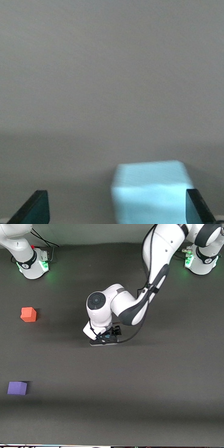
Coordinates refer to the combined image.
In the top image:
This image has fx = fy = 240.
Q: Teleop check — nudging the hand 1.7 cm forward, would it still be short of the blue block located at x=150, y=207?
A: Yes.
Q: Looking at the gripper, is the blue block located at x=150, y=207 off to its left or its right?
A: Pretty sure it's right.
